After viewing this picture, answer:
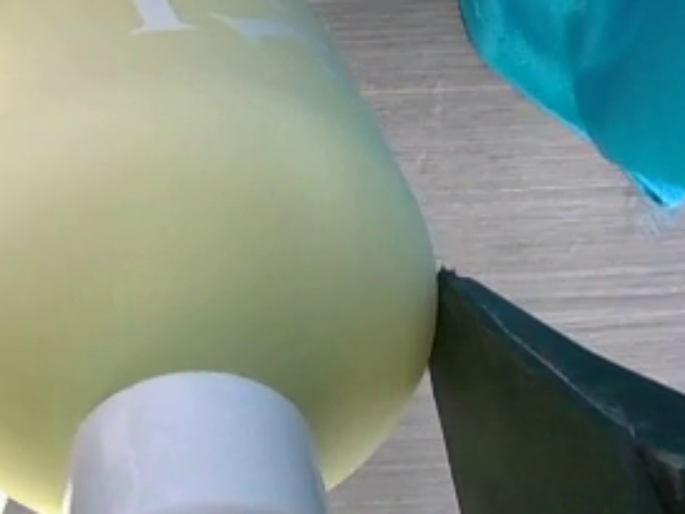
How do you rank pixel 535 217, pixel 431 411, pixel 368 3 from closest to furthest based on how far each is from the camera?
pixel 368 3
pixel 535 217
pixel 431 411

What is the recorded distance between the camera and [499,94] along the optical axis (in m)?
0.34

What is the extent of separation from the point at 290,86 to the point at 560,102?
215mm

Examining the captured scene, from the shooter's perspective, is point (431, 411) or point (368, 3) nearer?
point (368, 3)

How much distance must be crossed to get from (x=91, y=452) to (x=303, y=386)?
1.18 inches

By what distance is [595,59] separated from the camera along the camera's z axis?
0.31 metres

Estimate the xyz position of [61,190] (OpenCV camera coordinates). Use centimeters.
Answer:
(-3.5, -0.8, 12.0)

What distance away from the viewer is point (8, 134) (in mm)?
124

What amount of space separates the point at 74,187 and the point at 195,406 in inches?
1.27

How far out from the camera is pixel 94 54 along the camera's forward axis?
134mm

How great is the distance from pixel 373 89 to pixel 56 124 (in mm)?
220

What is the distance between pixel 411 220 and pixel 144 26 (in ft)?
0.16

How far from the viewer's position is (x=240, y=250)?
123mm

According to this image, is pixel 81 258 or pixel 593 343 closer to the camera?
pixel 81 258

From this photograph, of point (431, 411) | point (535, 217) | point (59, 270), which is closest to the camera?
point (59, 270)

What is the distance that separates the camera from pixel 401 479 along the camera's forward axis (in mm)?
411

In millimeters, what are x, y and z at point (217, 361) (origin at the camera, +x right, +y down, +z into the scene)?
(-15, 13, 121)

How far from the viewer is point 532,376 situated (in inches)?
4.26

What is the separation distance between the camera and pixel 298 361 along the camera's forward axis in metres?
0.13

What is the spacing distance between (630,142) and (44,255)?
198mm

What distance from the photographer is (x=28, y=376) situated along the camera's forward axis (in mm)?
120

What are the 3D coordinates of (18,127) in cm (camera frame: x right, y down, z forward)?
(-4.2, -1.7, 12.4)
